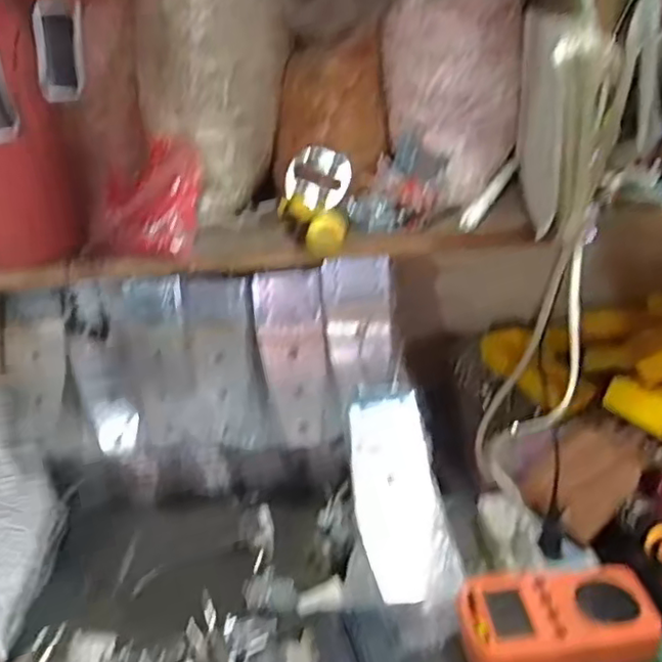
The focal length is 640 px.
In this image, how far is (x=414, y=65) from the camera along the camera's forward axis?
51.3 centimetres

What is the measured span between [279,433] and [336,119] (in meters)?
0.28

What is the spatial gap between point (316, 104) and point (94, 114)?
184 mm

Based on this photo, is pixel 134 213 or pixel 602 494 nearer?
pixel 134 213

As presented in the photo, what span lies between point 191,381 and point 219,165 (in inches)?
7.67

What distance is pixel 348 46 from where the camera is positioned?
0.52 meters

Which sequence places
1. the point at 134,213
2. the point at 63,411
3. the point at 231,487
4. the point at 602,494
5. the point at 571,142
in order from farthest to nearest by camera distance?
the point at 231,487 > the point at 63,411 > the point at 602,494 > the point at 134,213 > the point at 571,142

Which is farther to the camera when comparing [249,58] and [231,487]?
[231,487]

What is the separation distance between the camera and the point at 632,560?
543 mm

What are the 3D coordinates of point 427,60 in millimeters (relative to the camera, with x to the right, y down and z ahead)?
(73, -209, 507)

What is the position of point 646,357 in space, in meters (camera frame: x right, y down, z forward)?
(0.310, 0.027, 0.657)

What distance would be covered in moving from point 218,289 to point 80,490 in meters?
0.27

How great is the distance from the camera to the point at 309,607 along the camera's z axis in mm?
512

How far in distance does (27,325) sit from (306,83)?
35.3 centimetres

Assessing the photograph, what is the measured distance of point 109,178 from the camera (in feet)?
1.77

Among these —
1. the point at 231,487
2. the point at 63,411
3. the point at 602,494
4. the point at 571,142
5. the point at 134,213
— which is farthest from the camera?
the point at 231,487

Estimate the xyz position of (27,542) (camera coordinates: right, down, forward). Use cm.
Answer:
(-17.8, 12.4, 36.4)

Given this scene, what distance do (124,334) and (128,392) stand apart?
60mm

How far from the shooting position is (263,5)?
0.49 m

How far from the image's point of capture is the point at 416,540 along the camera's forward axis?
49.7cm

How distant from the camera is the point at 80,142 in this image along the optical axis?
1.719ft

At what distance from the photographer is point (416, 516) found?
19.87 inches

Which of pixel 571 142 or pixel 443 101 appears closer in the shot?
pixel 571 142
